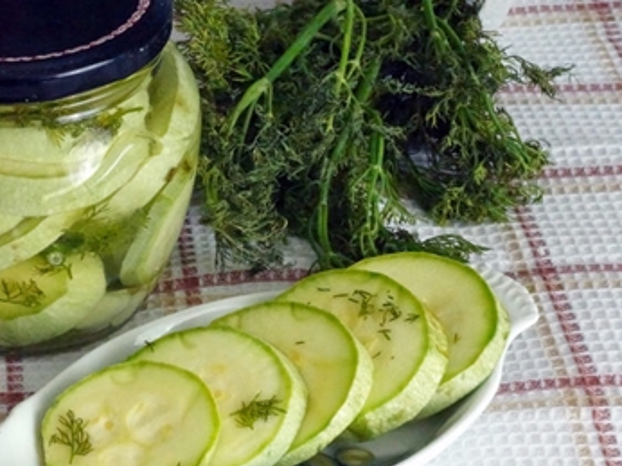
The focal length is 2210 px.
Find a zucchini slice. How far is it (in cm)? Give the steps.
Position in the image: (130, 436)
Edge pixels: (44, 459), (216, 412)
Apparent size = √((216 - 44)² + (459 - 412)²) = 178 px
Real size ≈ 6.3 cm
Distance = focal length · real size / apparent size = 2210 · 6.3 / 178 = 78.2 cm
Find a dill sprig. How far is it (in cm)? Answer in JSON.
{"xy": [9, 292], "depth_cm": 83.4}
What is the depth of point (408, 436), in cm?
82.8
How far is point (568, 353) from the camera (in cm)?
89.5
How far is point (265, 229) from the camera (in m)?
0.931
